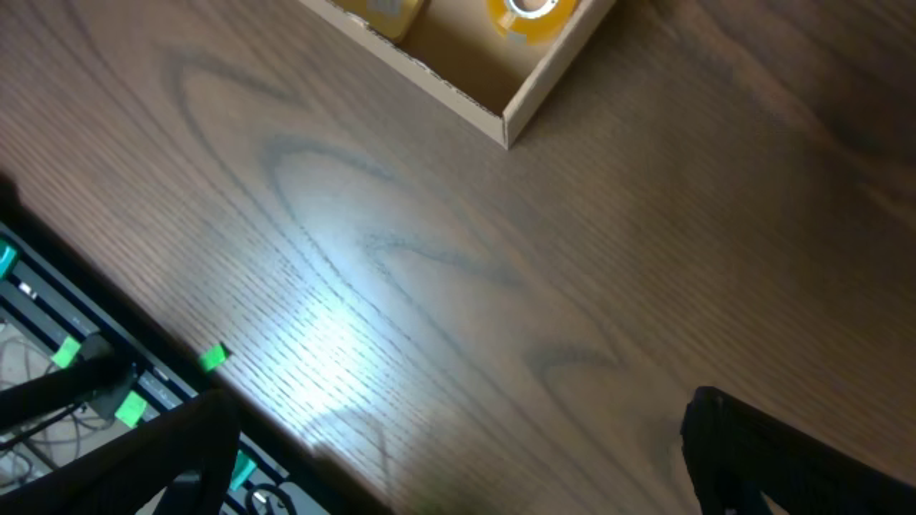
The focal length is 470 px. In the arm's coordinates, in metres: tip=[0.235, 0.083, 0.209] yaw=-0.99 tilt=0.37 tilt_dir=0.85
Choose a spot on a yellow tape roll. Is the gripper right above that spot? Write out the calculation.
Yellow tape roll: pixel (533, 26)
Where the gripper would land: (488, 283)
Gap right in the image ≈ 0.025 m
Gap up in the image ≈ 0.159 m
Image right, in the arm's axes = (cos(yaw), sin(yaw)) = (cos(-0.99), sin(-0.99)) = (0.549, -0.836)
Image up, in the arm's axes = (-sin(yaw), cos(yaw)) = (0.836, 0.549)
Move = gap right × image right + gap up × image up = 0.025 × (0.549, -0.836) + 0.159 × (0.836, 0.549) = (0.147, 0.066) m
Target = tip + move = (0.235, 0.083) + (0.147, 0.066) = (0.382, 0.149) m
Distance to move = √(0.147² + 0.066²) = 0.161 m
Lined up (within 0.02 m)? 0.161 ≥ 0.02, so no
